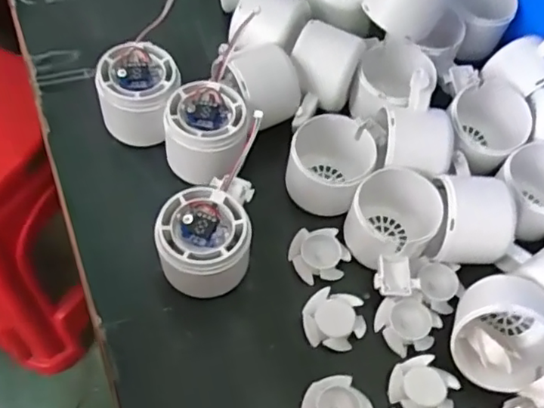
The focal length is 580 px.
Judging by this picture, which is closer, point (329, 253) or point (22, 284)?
point (329, 253)

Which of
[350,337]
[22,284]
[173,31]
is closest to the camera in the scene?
[350,337]

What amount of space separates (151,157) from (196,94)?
0.221ft

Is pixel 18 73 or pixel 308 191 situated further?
pixel 18 73

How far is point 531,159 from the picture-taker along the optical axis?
1.402 ft

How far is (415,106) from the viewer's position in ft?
1.39

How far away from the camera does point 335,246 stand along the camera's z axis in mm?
410

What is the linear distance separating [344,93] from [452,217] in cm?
13.7

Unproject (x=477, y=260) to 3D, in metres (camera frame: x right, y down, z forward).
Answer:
(0.139, 0.040, 0.397)

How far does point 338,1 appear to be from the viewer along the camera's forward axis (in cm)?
49.9

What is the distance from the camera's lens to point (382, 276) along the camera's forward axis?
1.247 feet

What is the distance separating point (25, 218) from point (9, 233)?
0.093 feet

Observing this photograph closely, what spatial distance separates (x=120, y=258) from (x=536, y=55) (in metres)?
0.38

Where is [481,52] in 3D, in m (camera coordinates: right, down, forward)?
(0.174, -0.123, 0.508)

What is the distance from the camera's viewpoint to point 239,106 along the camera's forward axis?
409 mm

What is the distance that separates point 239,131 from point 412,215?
14.2 centimetres

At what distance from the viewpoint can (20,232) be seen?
0.76m

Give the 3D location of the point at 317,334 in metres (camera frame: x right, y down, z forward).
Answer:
(0.030, 0.086, 0.373)

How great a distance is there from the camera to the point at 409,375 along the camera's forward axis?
0.36 meters

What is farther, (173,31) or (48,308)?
(48,308)

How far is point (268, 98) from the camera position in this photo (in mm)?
448

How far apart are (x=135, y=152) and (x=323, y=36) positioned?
0.17m

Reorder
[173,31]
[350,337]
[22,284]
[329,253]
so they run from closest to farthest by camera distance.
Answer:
1. [350,337]
2. [329,253]
3. [173,31]
4. [22,284]
